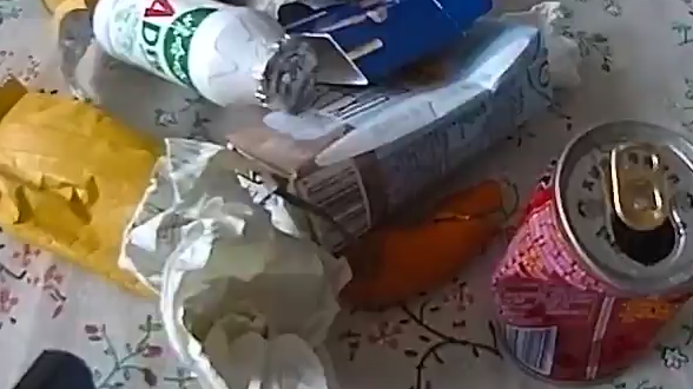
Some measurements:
gripper aperture needed for the white bottle at (230, 54), in inches?
=> I'd put it at 1.3 inches.
Work out how far the red drink can at (615, 241) is from the camera's viewpoint. Measure in inches.
=> It's 6.8 inches away.
